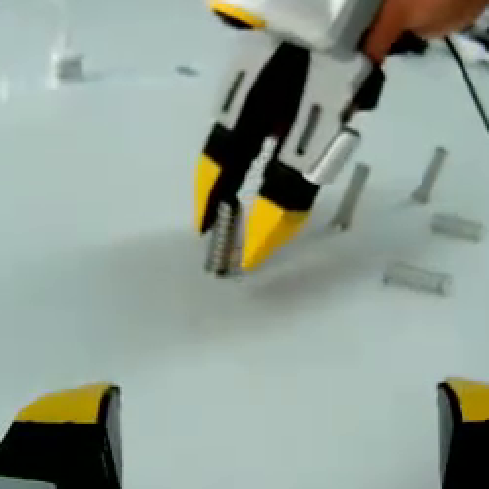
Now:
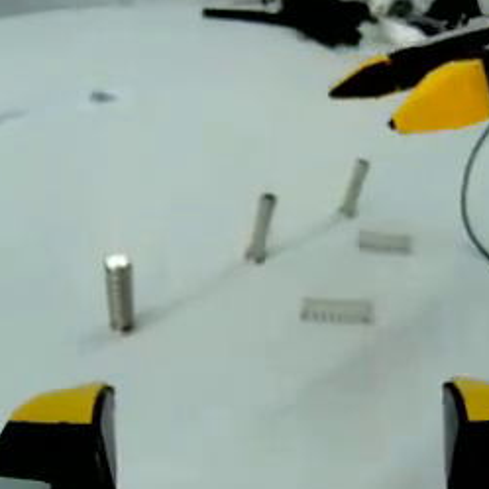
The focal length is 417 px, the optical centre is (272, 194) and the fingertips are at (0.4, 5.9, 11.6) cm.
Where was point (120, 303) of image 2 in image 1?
[224, 243]
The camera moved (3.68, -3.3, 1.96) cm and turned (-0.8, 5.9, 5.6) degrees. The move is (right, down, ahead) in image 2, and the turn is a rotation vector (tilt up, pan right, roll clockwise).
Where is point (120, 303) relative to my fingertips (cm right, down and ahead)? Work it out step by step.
Same point in image 1: (224, 243)
Lens distortion: too large to triangulate
Depth by eye ≈ 22.4 cm
Right of the camera ≈ -8.8 cm
Down from the camera ≈ 6.3 cm
From the fingertips = (right, down, depth) − fingertips = (-8.8, 6.3, 22.4) − (0.4, 5.9, 11.6) = (-9.2, 0.4, 10.8) cm
Between the fingers? no
